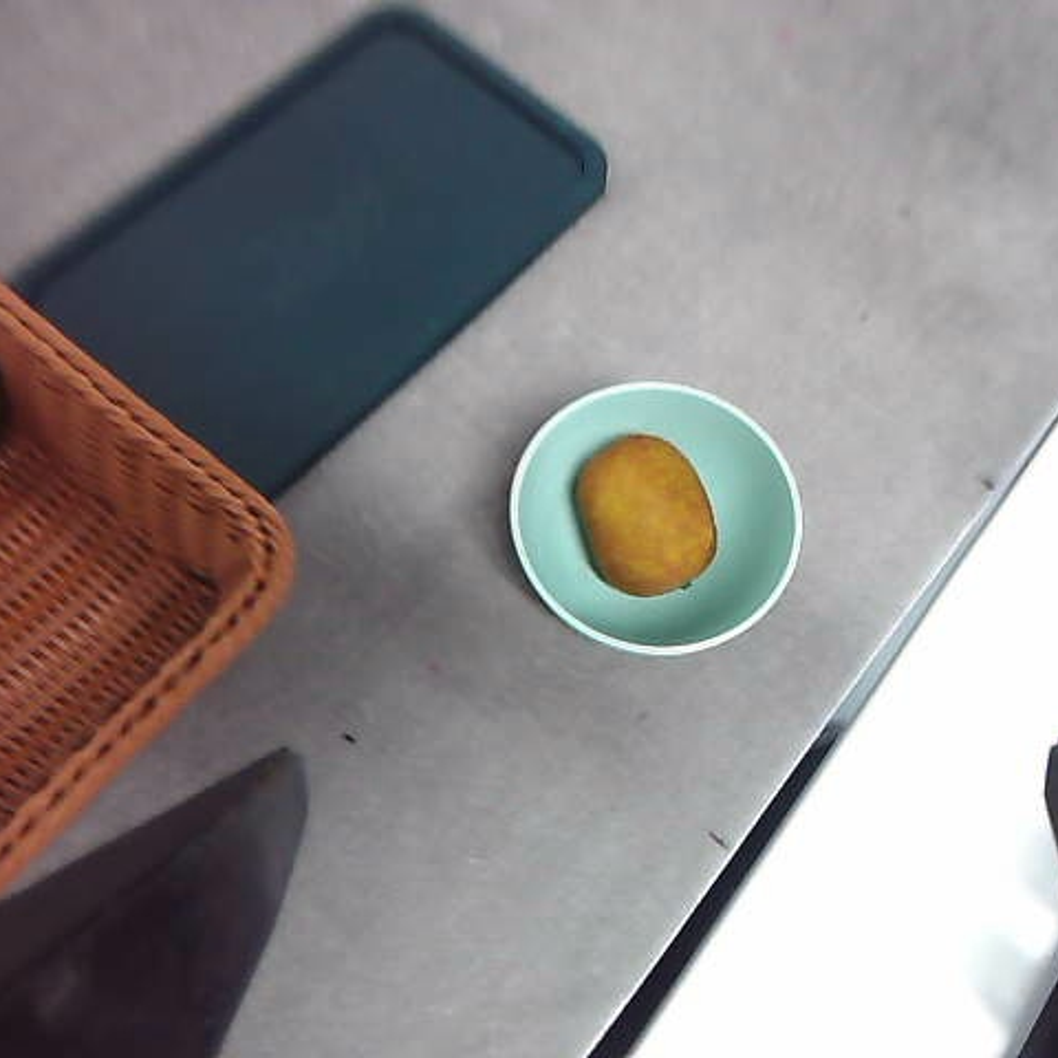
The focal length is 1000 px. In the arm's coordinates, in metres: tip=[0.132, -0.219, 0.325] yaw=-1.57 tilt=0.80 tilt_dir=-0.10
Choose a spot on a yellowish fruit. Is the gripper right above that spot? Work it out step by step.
Yellowish fruit: pixel (644, 514)
Spot straight below the gripper: (608, 926)
Gap right in the image ≈ 0.010 m
Gap up in the image ≈ 0.161 m
Image right, in the arm's axes = (cos(yaw), sin(yaw)) = (cos(-1.57), sin(-1.57)) = (0.001, -1.000)
Image up, in the arm's axes = (-sin(yaw), cos(yaw)) = (1.000, 0.001)
Move = gap right × image right + gap up × image up = 0.010 × (0.001, -1.000) + 0.161 × (1.000, 0.001) = (0.161, -0.010) m
Goal = tip + move = (0.132, -0.219) + (0.161, -0.010) = (0.293, -0.229) m
Length of the move = √(0.161² + (-0.010)²) = 0.161 m
Lined up (within 0.02 m)? 0.161 ≥ 0.02, so no
